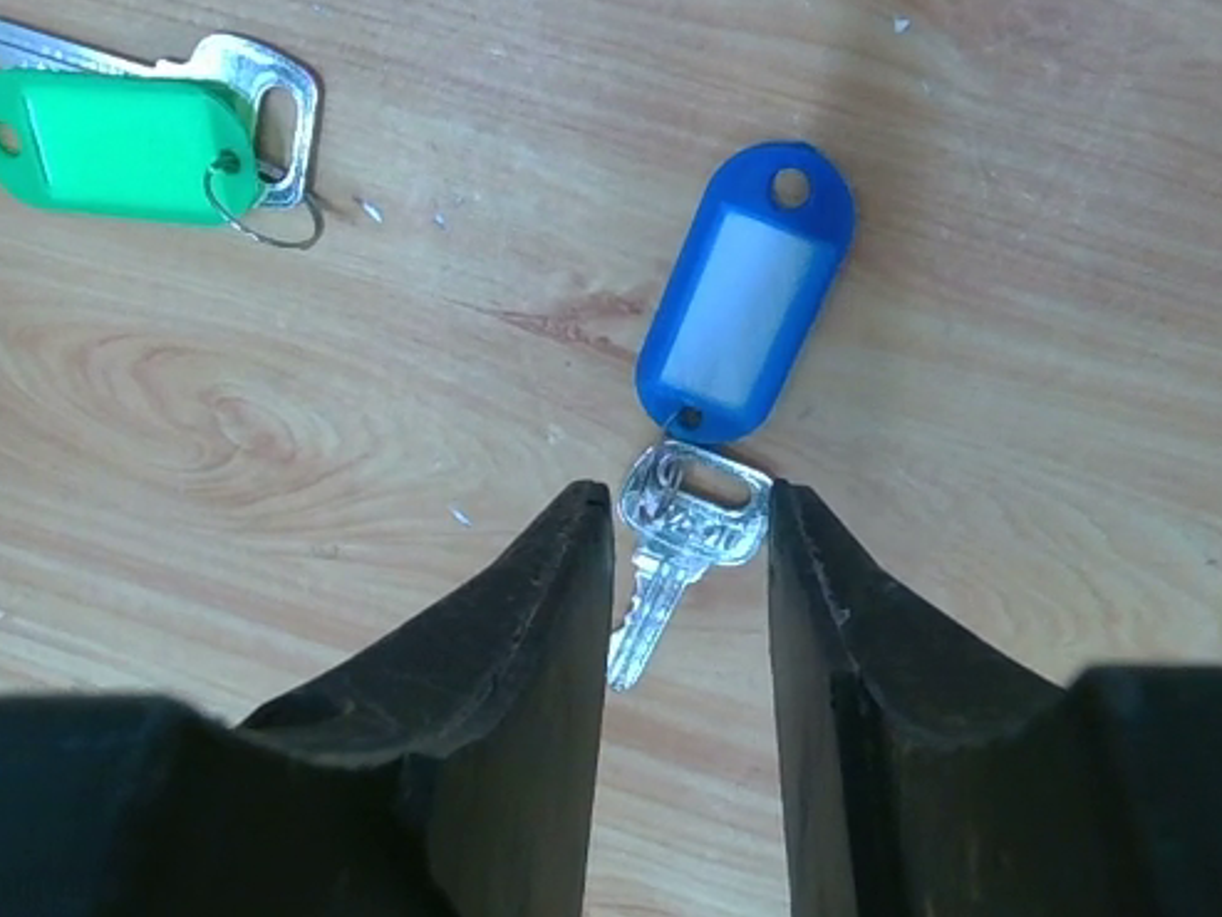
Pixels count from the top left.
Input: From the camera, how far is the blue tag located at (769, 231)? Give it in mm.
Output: 153
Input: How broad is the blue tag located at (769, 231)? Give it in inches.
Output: 0.9
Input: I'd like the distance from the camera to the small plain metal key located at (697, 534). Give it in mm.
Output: 177
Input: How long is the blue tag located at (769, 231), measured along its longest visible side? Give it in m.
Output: 0.049
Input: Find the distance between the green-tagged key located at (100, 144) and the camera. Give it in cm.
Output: 15.8
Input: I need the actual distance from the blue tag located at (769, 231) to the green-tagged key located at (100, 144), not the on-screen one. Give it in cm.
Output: 10.1
